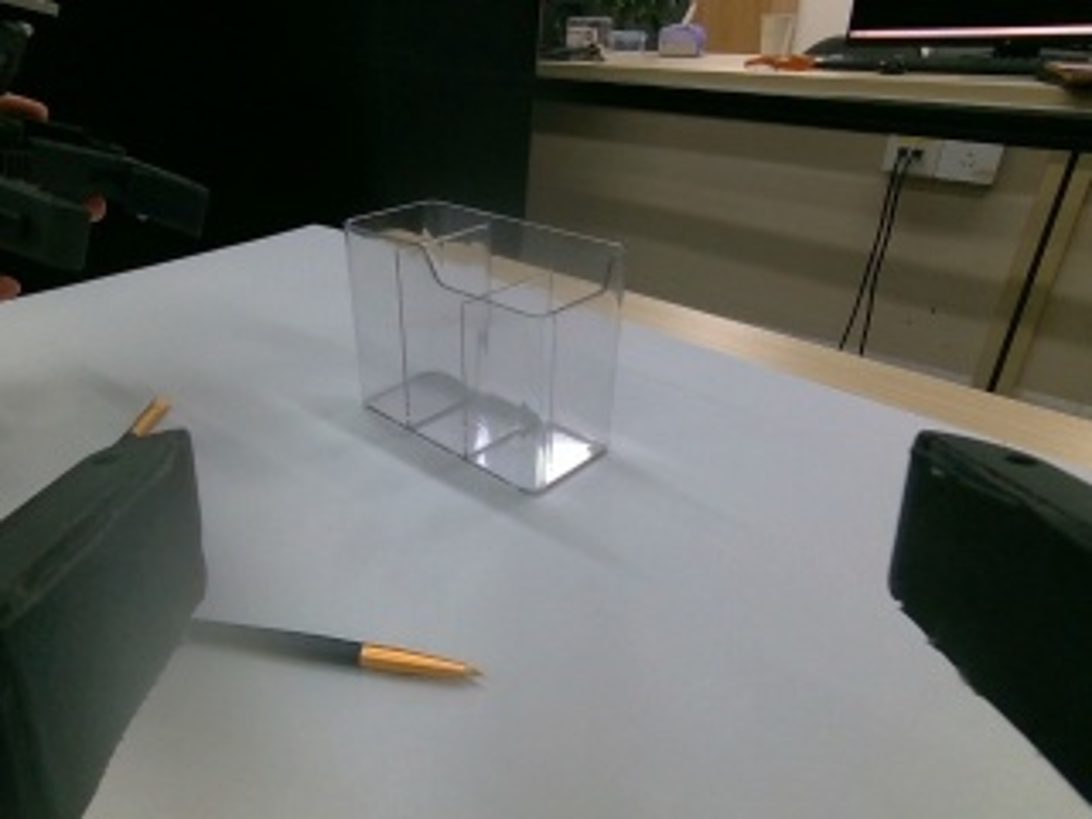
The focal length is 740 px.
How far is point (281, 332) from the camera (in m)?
0.492
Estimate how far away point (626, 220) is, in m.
1.680
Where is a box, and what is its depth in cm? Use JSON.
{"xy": [489, 342], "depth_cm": 30.6}
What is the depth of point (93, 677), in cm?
6.1
